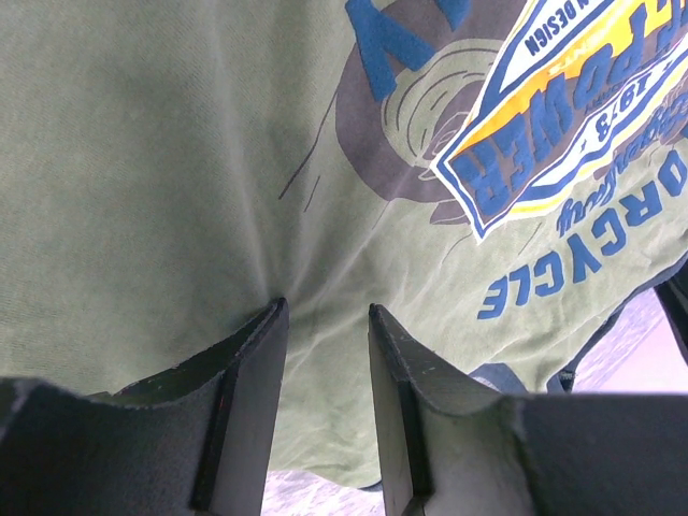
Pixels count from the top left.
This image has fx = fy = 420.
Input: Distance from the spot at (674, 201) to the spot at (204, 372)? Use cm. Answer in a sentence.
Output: The 3D distance between the spot at (204, 372) and the spot at (674, 201) comes to 30.2cm.
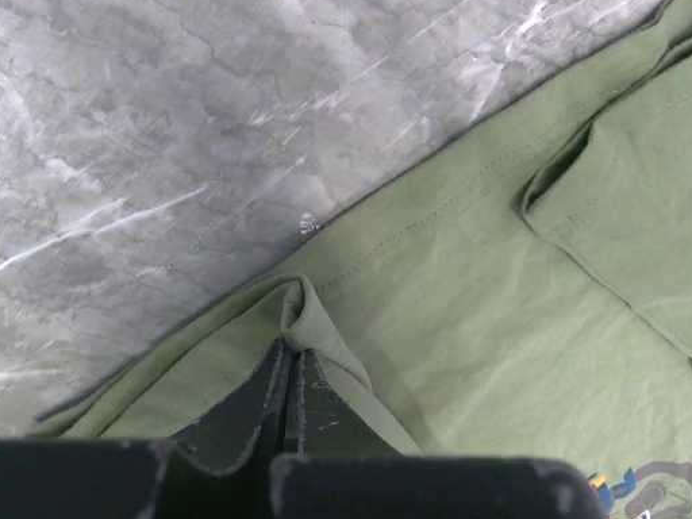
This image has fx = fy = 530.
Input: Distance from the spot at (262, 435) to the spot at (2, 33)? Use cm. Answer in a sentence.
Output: The 3D distance between the spot at (2, 33) and the spot at (262, 435) comes to 10.3cm.
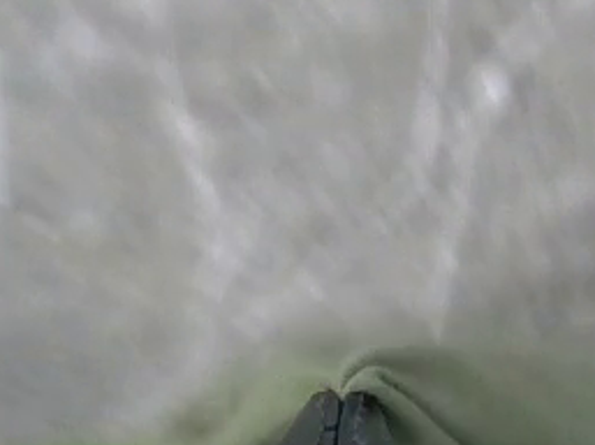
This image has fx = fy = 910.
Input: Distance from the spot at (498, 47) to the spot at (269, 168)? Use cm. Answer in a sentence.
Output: The 3D distance between the spot at (269, 168) and the spot at (498, 47) comes to 11.8cm.
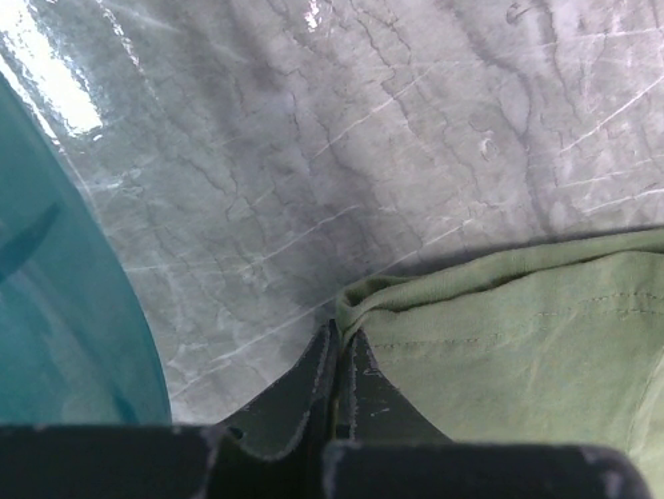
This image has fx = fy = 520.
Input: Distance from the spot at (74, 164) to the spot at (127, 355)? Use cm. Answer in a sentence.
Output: The 3D distance between the spot at (127, 355) and the spot at (74, 164) comes to 5.7cm.
